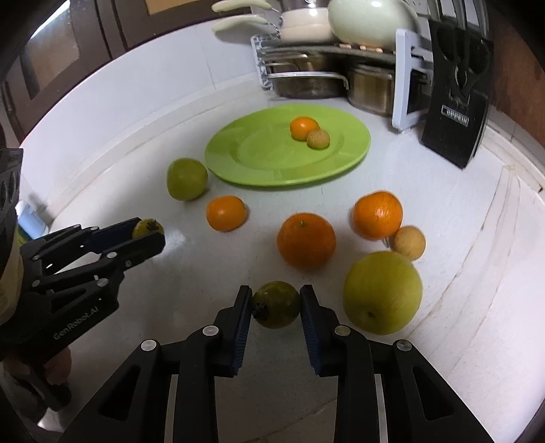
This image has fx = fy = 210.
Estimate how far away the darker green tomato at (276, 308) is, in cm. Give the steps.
Physical size: about 2.7 cm
Endpoints: (276, 280), (276, 329)
Size in the image = 329 - 280 = 49 px
Depth = focal length * physical size / size in the image = 210 * 2.7 / 49 = 11.6 cm
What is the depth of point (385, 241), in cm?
15.6
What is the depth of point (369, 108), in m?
0.31
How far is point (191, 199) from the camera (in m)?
0.23
